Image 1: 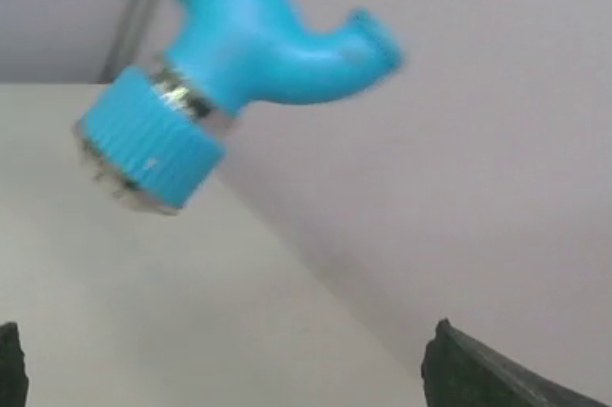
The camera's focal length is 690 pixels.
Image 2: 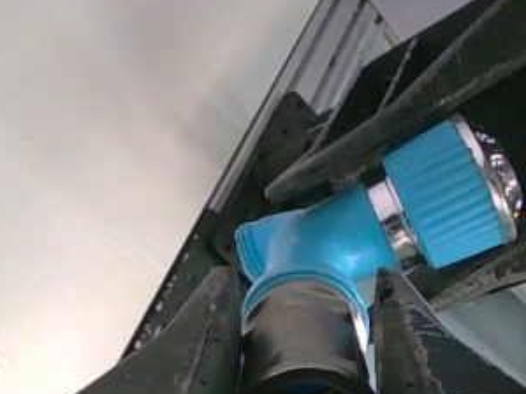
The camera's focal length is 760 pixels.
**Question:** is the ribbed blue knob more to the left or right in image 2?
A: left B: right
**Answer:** B

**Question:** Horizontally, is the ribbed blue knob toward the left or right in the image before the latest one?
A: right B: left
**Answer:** B

